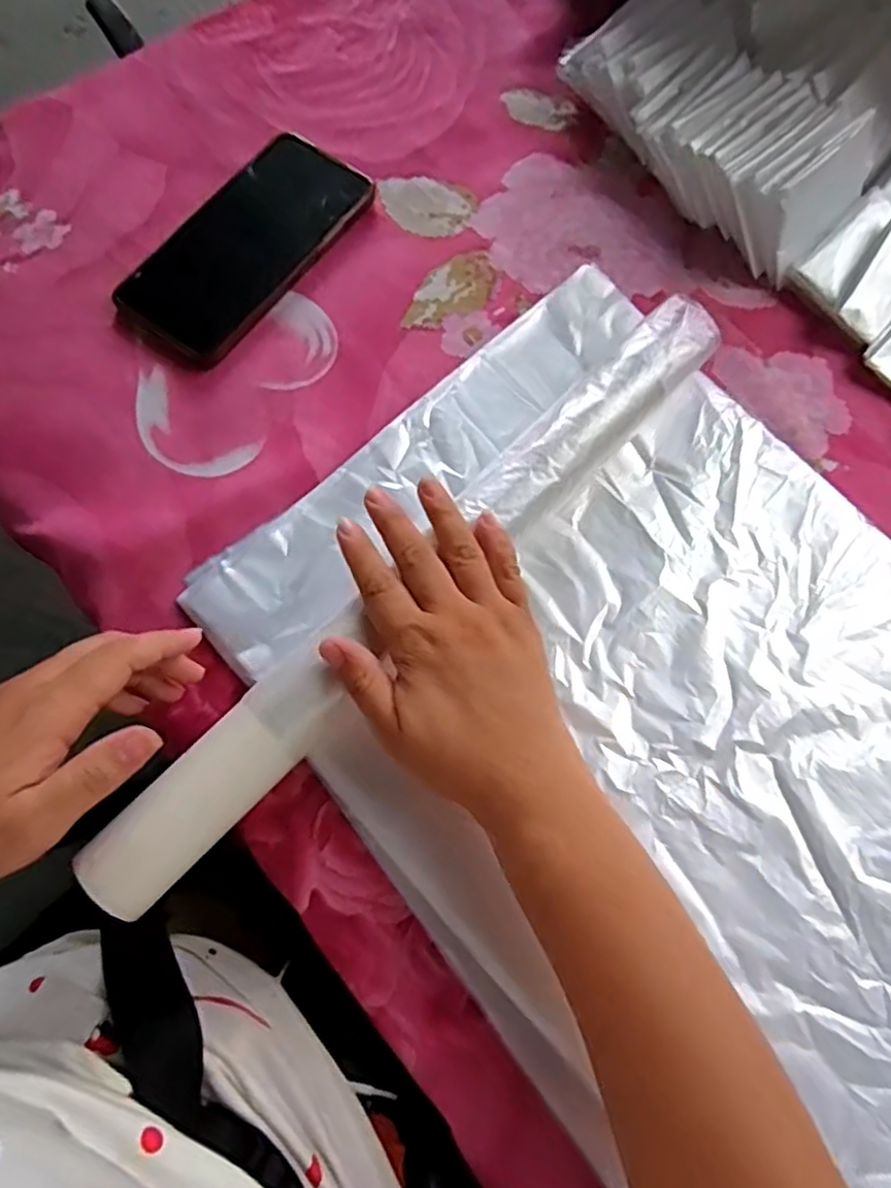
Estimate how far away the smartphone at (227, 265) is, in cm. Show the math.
Edges: (335, 159), (152, 344)
True size across the line of sight ≈ 15.6 cm
Size in the image = √((335 − 152)² + (344 − 159)²) = 260 px
Focal length ≈ 670 px
Distance = focal length × true size ÷ size in the image = 670 × 15.6 ÷ 260 = 40.2 cm
